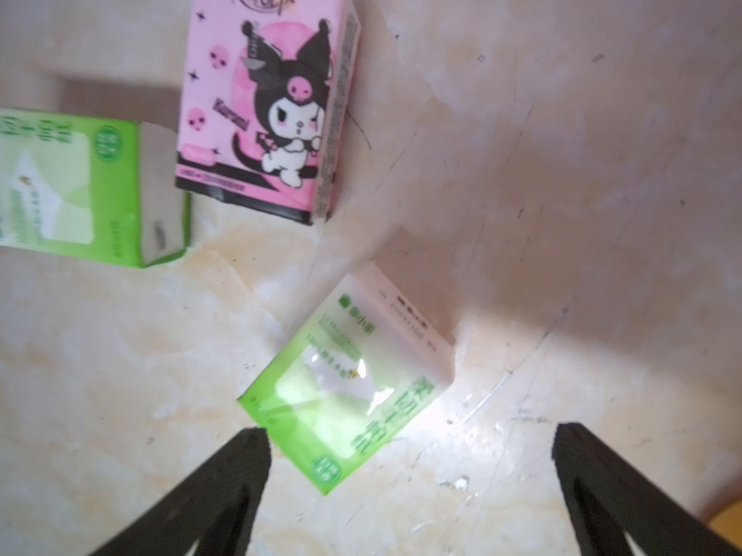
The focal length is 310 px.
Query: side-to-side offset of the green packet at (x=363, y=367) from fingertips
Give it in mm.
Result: 16 to the left
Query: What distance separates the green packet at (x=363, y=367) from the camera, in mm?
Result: 112
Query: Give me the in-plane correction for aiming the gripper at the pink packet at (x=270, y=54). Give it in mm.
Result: 45 to the left / 102 up
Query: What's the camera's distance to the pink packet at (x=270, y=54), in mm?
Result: 101
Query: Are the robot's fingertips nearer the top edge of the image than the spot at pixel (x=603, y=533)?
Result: yes
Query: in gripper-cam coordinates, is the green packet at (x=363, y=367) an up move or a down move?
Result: up
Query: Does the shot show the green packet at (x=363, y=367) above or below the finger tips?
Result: above
